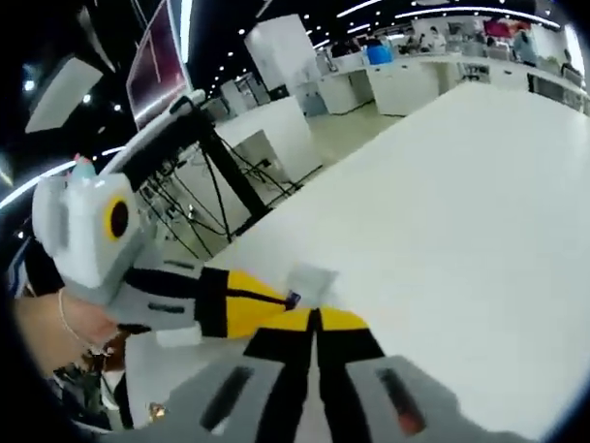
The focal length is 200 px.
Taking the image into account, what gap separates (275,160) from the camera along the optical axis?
1.80 metres

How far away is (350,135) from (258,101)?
3308 mm

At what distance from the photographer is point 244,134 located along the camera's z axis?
1529mm

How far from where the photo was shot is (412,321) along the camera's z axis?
0.10m

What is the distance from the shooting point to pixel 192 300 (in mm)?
117

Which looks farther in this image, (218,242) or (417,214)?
(218,242)

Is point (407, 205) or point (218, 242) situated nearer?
point (407, 205)

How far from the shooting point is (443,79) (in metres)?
1.55

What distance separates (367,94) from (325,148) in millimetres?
1768

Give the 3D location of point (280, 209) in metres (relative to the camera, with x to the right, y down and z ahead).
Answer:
(-0.019, -0.015, 0.261)

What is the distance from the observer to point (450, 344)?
75mm

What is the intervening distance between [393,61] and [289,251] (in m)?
2.85

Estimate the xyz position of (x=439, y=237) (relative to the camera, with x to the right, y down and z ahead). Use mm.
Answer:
(112, 13, 130)

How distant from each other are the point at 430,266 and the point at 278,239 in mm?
152

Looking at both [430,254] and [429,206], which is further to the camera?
[429,206]

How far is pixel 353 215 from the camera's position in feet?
0.64

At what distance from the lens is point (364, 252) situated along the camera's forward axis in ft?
0.52

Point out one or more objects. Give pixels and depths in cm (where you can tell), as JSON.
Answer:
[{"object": "white table", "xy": [476, 204], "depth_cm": 12.7}, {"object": "sachet", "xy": [309, 278], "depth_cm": 16.4}, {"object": "screen", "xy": [161, 68]}]
